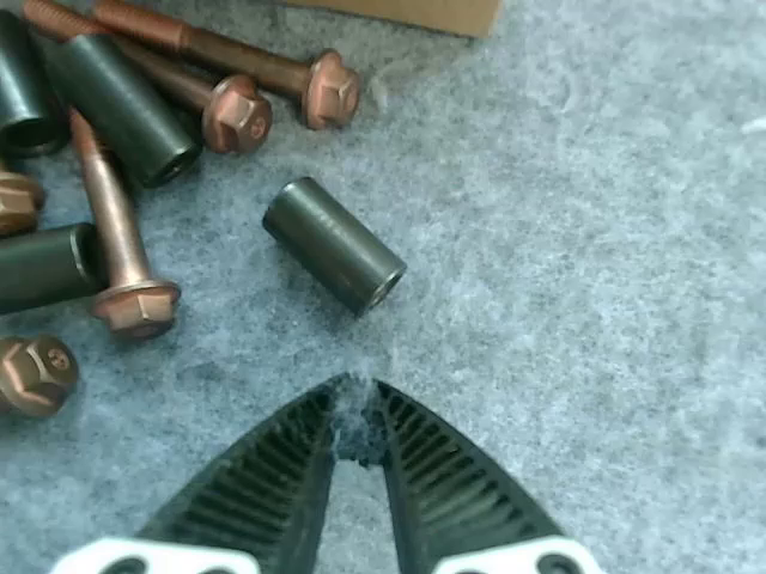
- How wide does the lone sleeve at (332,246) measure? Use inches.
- 0.7 in
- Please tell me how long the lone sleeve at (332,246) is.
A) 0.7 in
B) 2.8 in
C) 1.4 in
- C)
